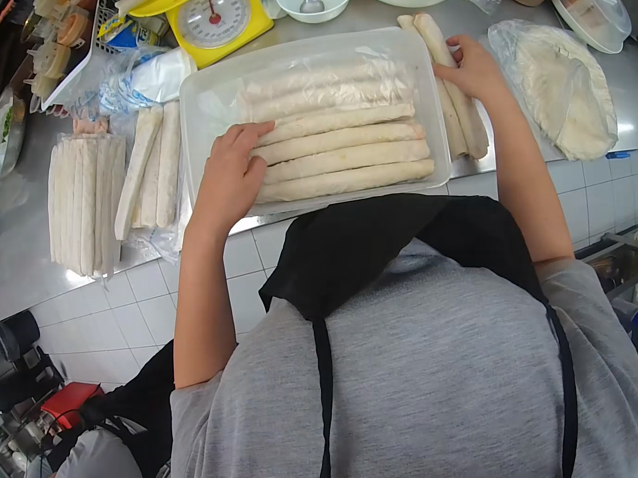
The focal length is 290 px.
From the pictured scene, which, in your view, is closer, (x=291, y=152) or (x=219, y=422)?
(x=219, y=422)

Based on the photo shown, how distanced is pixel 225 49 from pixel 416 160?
0.322 metres

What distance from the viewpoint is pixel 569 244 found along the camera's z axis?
22.0cm

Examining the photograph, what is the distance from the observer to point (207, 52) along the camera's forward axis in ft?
1.110

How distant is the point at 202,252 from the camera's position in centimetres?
24.9

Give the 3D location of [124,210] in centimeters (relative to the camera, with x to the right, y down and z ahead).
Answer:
(-30.3, -4.7, 36.8)

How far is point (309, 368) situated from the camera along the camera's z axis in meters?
0.147

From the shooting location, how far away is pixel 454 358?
0.426ft

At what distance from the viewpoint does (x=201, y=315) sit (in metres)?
0.253

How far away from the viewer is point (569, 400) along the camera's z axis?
0.089 meters

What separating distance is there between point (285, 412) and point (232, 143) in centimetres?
24.6

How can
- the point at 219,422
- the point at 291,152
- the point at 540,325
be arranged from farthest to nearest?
the point at 291,152 > the point at 219,422 > the point at 540,325

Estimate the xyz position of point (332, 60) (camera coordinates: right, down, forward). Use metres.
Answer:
(0.013, -0.216, 0.296)

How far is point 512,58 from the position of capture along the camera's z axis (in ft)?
0.977

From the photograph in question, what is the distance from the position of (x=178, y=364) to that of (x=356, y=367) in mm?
226

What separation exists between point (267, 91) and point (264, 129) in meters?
0.068

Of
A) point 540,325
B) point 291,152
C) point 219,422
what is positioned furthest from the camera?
point 291,152

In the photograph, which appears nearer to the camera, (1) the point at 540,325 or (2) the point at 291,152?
(1) the point at 540,325

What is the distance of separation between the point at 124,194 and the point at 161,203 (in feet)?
0.224

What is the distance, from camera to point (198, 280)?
0.250 meters

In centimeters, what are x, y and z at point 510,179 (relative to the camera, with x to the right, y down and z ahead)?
(20.4, -6.7, 25.3)

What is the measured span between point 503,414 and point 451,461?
0.037m
